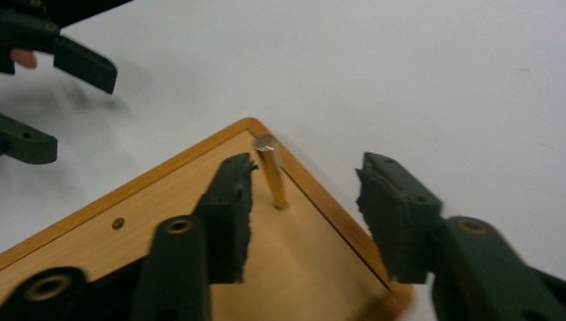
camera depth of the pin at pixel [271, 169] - 9.0 centimeters
